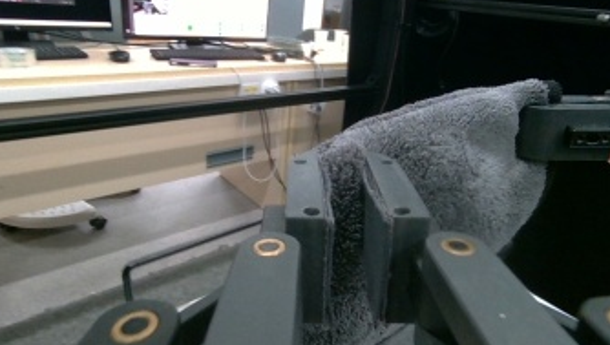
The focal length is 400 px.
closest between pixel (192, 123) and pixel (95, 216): Pixel (192, 123)
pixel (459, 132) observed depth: 0.14 metres
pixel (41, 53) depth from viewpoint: 1.26 metres
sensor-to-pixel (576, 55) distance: 1.13 metres
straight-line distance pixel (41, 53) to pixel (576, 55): 1.65 metres
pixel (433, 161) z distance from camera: 0.13 metres
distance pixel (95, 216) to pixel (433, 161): 1.82 metres
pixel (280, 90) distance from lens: 1.59 metres
